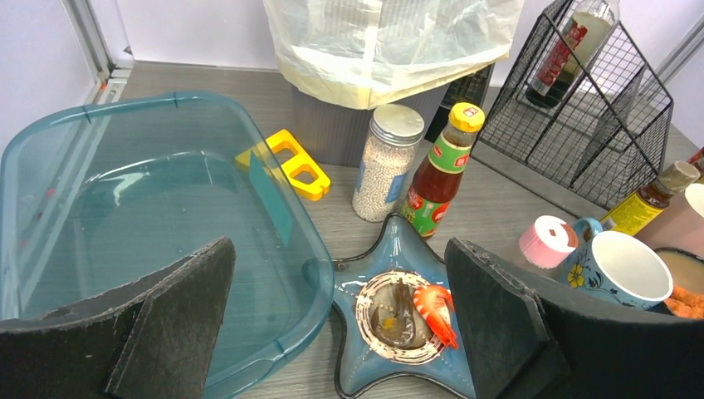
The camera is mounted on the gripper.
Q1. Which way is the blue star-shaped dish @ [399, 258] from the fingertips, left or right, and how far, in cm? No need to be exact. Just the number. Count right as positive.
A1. +6

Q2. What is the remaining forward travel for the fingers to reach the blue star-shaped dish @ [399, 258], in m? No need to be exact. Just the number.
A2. 0.14

